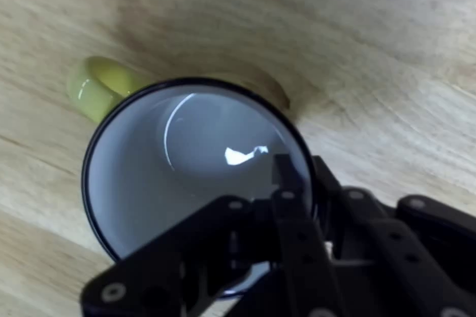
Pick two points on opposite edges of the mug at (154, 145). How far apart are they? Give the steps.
Actual size ≈ 8.8 cm
Edges: (84, 163), (282, 113)
Apparent size = sqrt((282 - 84)^2 + (163 - 113)^2) = 204 px
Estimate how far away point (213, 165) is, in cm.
21.3
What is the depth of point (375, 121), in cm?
21.7
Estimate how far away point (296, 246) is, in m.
0.09
